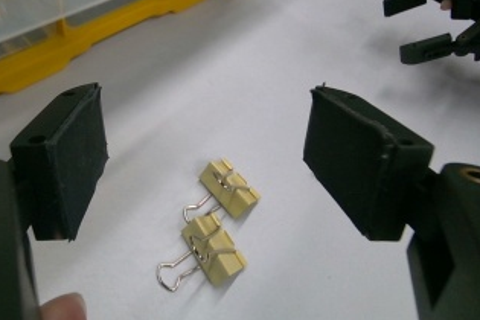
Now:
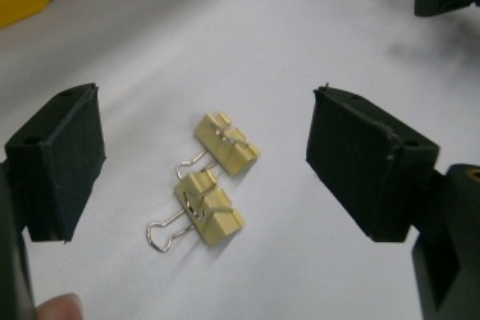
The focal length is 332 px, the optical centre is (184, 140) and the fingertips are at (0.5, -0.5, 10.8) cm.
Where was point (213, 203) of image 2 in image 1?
[217, 245]
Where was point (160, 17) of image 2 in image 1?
[168, 71]
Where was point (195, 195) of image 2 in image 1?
[201, 239]
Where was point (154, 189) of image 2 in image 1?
[164, 232]
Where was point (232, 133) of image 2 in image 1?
[234, 178]
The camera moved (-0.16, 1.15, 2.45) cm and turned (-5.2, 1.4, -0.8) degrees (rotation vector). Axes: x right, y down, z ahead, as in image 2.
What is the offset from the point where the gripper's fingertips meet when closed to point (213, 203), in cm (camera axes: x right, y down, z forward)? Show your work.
Match in image 1: (217, 245)
Lens distortion: small
Corrected for the turn = (217, 245) rotated by (5.2, -1.4, 0.8) degrees = (207, 213)
Disparity in y = 213 - 203 = 10 px
Pixels from centre = 213 - 140 = 73 px
Depth = (focal length · move down - pixels from centre · move ahead) / disparity = (332 · 1.15 - 73 · 2.45) / 10 = (381.8 - 178.85) / 10 = 202.95 / 10 = 20.3 cm
Right of the camera = (x - centre x) · depth / focal length = (213 - 184) · 20.3 / 332 = 1.8 cm
Down from the camera = (y - centre y) · depth / focal length = (203 - 140) · 20.3 / 332 = 3.9 cm
From the fingertips = (right, down, depth) - fingertips = (1.8, 3.9, 20.3) - (0.5, -0.5, 10.8) = (1.3, 4.4, 9.5) cm
Is that point where the fingertips would close? no
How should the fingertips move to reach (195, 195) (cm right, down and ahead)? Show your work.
Match in image 1: (201, 239)
Lens distortion: small
Corrected for the turn = (201, 239) rotated by (5.2, -1.4, 0.8) degrees = (191, 207)
Disparity in y = 207 - 195 = 12 px
Pixels from centre = 207 - 140 = 67 px
Depth = (focal length · move down - pixels from centre · move ahead) / disparity = (332 · 1.15 - 67 · 2.45) / 12 = (381.8 - 164.15) / 12 = 217.65 / 12 = 18.1 cm
Right of the camera = (x - centre x) · depth / focal length = (195 - 184) · 18.1 / 332 = 0.6 cm
Down from the camera = (y - centre y) · depth / focal length = (195 - 140) · 18.1 / 332 = 3.0 cm
From the fingertips = (right, down, depth) - fingertips = (0.6, 3.0, 18.1) - (0.5, -0.5, 10.8) = (0.1, 3.5, 7.3) cm
Is that point where the fingertips would close? no
